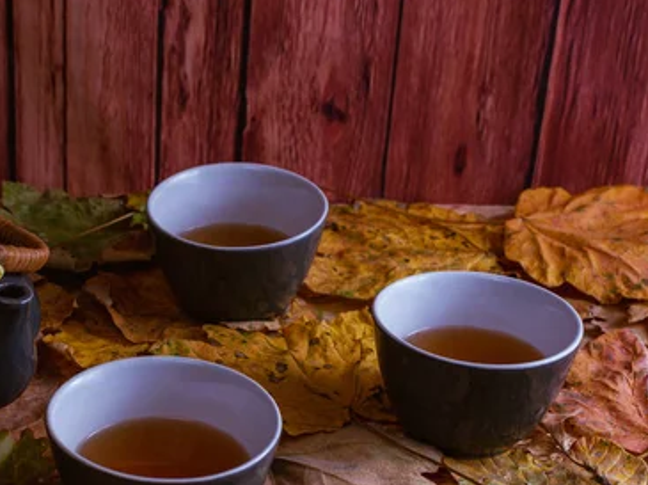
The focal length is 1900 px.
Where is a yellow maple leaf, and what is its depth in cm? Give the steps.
Location: (300, 368)
Edges: (160, 341), (382, 386)
Span in pixels = sqrt((382 - 160)**2 + (386 - 341)**2) = 227 px
Physical span ~ 10.0 cm
Depth = focal length * physical span / span in pixels = 1900 * 10.0 / 227 = 83.7 cm
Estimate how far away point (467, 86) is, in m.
0.965
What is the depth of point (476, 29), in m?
0.949
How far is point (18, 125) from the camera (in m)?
0.965
